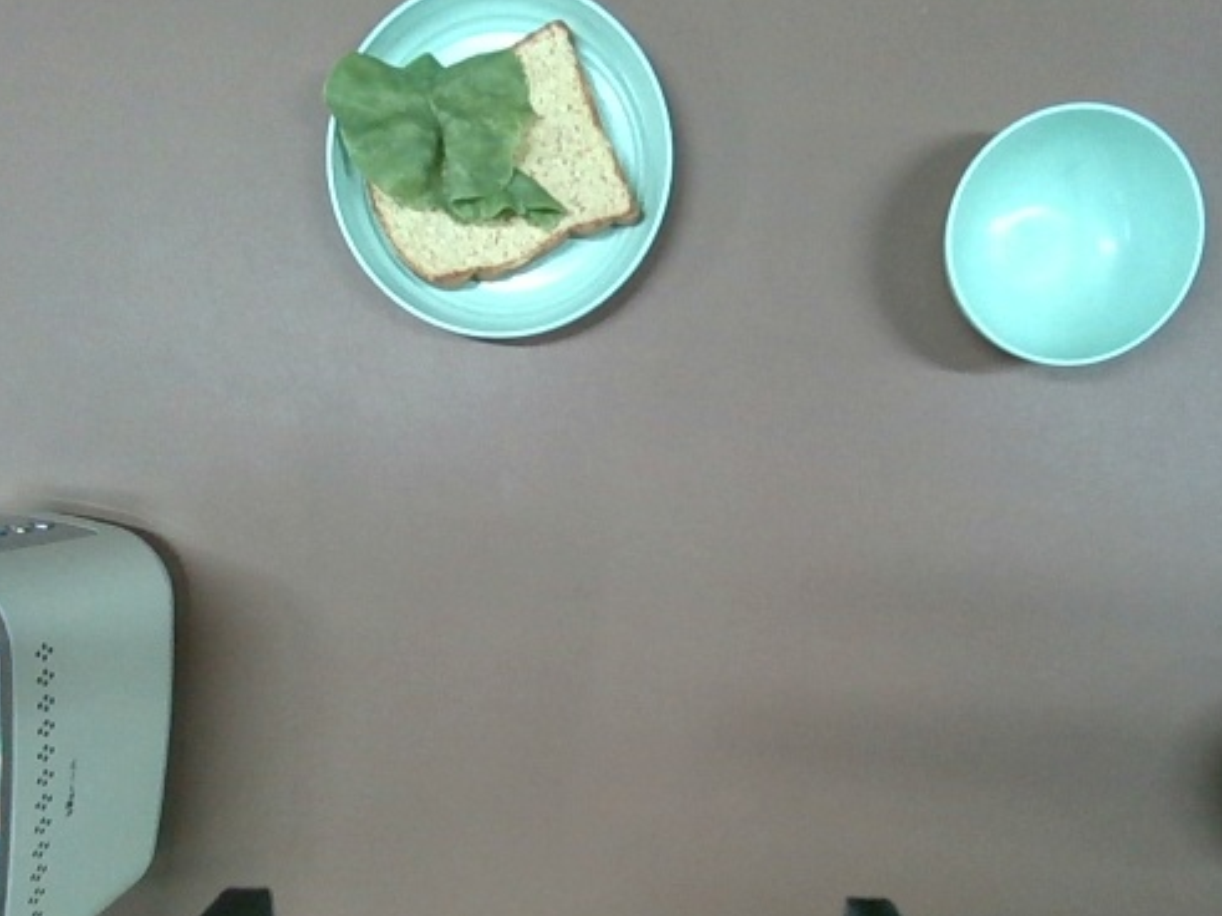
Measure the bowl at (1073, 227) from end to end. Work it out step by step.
True size ≈ 13.6 cm
Edges: (1073, 103), (1073, 364)
Size in the image = 364 - 103 = 261 px
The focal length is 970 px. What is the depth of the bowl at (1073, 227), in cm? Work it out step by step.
Depth = focal length · true size / size in the image = 970 · 13.6 / 261 = 50.5 cm
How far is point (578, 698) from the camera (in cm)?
61.7
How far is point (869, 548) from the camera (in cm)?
59.4
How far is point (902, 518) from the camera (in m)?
0.590
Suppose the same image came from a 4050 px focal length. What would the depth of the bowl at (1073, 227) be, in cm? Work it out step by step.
Depth = focal length · true size / size in the image = 4050 · 13.6 / 261 = 211.0 cm
